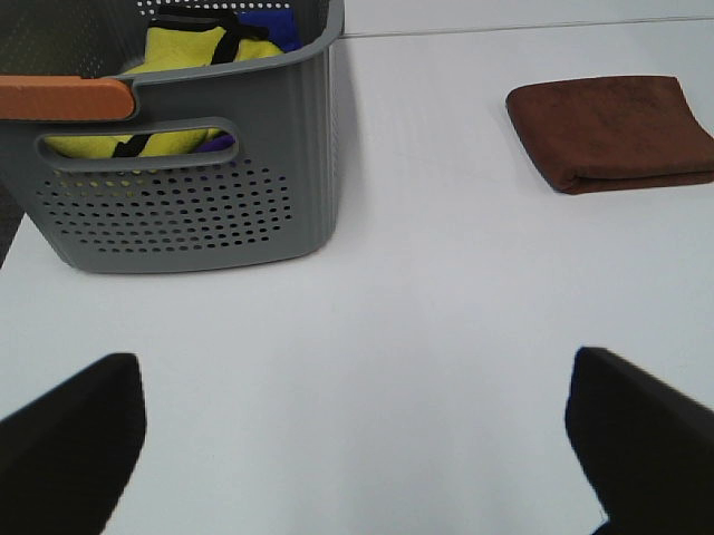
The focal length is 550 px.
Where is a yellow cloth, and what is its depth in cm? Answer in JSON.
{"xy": [191, 57], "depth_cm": 50.0}
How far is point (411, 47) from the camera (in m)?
0.63
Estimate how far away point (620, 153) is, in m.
0.48
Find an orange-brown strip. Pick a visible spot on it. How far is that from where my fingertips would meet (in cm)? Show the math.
Where the fingertips would meet: pixel (354, 387), depth ≈ 12.1 cm
Orange-brown strip: pixel (67, 97), depth ≈ 28.8 cm
Forward = object depth - fingertip depth = 28.8 - 12.1 = 16.7 cm
Right of the fingertips ≈ -14.9 cm
Down from the fingertips ≈ -10.7 cm
Distance = √(forward² + right² + down²) = √(16.7² + (-14.9)² + (-10.7)²) = 24.8 cm
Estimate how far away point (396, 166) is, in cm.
50.7
